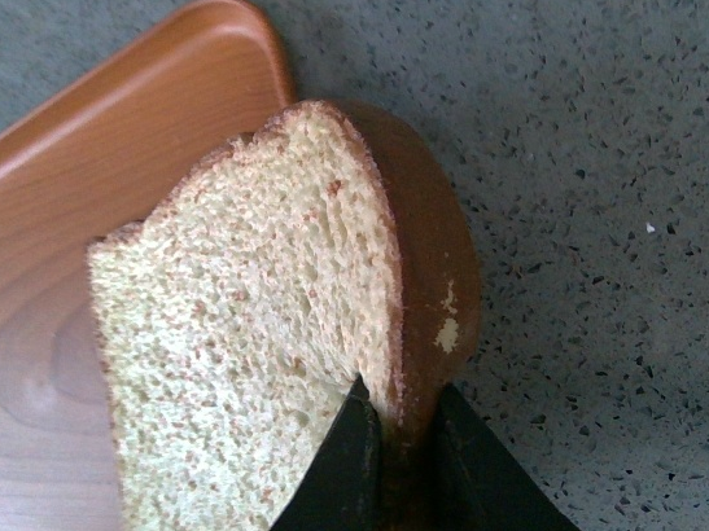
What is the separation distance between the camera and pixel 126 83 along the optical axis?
205 mm

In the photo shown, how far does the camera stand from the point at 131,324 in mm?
165

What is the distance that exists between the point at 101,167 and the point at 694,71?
8.07 inches

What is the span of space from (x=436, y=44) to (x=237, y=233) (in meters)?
0.083

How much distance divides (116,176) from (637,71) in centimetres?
18.4

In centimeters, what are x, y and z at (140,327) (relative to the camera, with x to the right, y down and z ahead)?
(-6.7, 1.9, 16.2)

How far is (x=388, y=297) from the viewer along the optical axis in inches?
3.33

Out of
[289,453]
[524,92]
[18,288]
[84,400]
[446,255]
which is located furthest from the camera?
[18,288]

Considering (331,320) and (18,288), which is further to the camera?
(18,288)

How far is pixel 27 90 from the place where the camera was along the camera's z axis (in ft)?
0.791

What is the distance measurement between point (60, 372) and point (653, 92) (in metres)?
0.230

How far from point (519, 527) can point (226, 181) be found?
10.5 centimetres

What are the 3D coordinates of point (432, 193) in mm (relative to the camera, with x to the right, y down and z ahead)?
(14, -13, 96)

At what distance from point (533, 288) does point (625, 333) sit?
25 mm

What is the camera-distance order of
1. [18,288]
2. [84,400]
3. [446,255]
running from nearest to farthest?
[446,255] < [84,400] < [18,288]

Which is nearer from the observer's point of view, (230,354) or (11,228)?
(230,354)

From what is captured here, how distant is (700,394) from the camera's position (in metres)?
0.120

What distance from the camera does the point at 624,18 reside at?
134mm

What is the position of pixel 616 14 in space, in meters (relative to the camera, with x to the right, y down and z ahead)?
(0.069, -0.066, 0.135)

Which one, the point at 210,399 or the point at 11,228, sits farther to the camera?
the point at 11,228

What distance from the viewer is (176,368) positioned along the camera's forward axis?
0.495 ft

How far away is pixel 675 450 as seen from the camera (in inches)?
4.79

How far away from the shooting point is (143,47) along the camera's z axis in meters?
0.193
